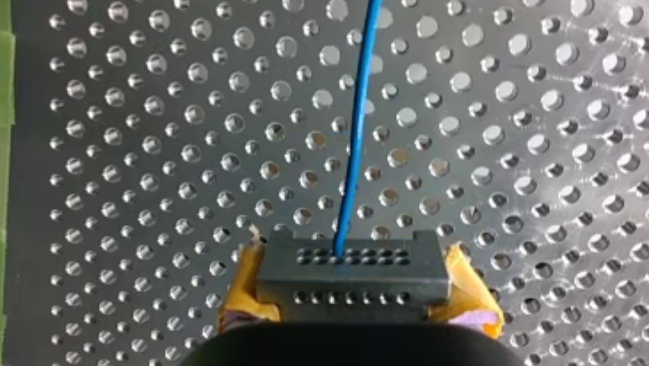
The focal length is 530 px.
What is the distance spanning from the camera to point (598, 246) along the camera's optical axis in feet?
0.82

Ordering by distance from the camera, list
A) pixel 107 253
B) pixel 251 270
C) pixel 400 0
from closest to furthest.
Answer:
pixel 251 270 < pixel 400 0 < pixel 107 253

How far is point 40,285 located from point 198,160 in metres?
0.12

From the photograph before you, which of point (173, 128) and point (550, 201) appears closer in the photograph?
point (550, 201)

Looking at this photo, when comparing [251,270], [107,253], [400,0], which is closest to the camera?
[251,270]

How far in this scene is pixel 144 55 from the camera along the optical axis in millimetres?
257

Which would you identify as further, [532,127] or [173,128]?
[173,128]

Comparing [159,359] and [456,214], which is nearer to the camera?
[456,214]

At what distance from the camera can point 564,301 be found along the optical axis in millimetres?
261

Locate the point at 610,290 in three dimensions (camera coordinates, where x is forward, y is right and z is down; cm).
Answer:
(25.5, 13.9, 5.2)

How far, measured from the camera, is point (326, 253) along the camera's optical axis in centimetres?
12.4

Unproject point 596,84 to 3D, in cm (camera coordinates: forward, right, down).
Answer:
(22.8, 11.7, -4.2)

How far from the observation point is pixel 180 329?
0.993 feet

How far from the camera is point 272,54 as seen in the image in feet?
0.81

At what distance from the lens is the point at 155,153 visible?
272 mm

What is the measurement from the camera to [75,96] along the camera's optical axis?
26.9cm

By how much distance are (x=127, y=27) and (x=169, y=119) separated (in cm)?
4.6

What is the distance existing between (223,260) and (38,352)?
5.36 inches

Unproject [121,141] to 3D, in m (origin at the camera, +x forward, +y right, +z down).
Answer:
(0.273, -0.101, -0.021)

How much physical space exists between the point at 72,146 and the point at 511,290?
0.763 feet

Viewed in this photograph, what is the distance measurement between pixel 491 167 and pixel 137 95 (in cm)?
17.2

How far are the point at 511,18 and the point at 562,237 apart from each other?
10.5 centimetres

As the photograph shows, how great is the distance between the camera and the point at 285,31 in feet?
0.80
